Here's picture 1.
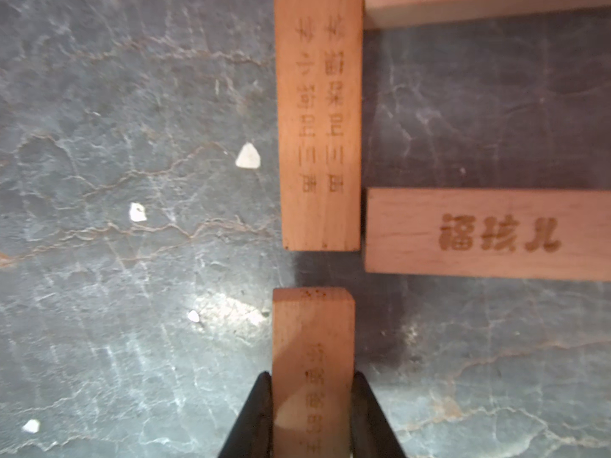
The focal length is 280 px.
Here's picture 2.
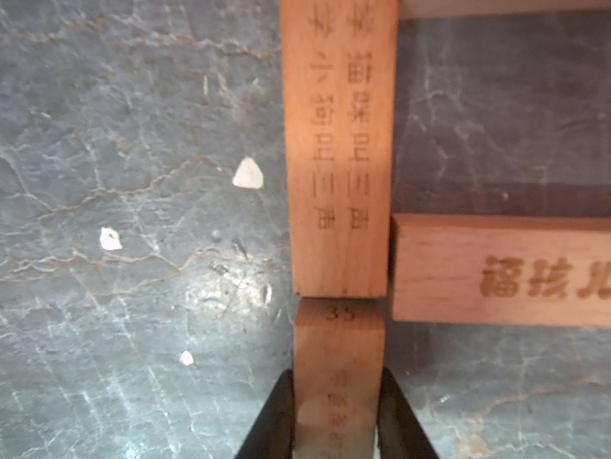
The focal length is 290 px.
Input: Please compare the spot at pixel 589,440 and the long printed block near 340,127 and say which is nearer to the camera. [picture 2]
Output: the long printed block near 340,127
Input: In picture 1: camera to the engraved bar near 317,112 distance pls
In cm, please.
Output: 8.3cm
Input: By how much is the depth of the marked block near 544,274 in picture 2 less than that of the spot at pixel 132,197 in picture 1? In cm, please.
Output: 4.2cm
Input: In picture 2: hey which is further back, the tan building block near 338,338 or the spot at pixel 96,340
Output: the spot at pixel 96,340
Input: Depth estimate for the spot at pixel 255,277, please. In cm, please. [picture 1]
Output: 11.0cm
